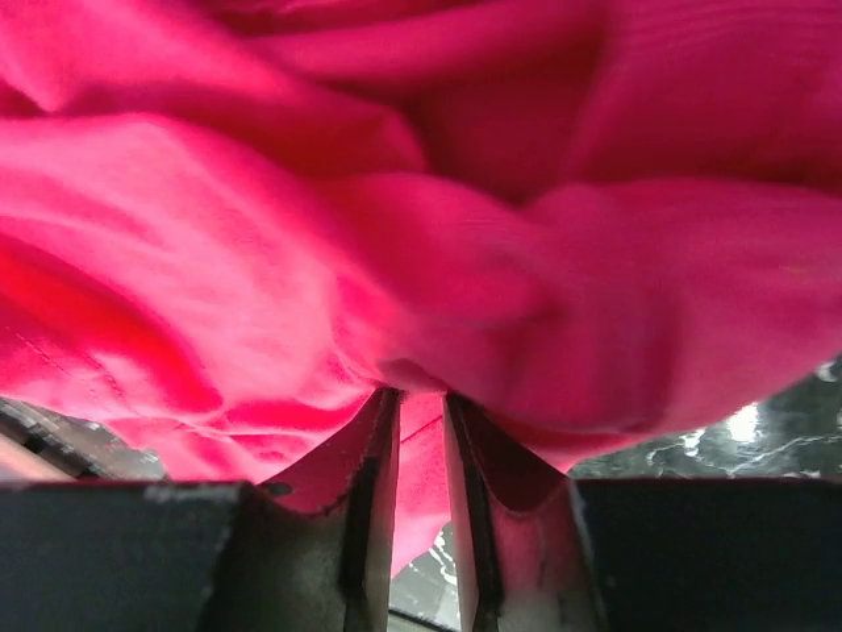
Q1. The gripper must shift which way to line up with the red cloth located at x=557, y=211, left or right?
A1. right

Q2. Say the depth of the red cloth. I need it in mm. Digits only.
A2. 94

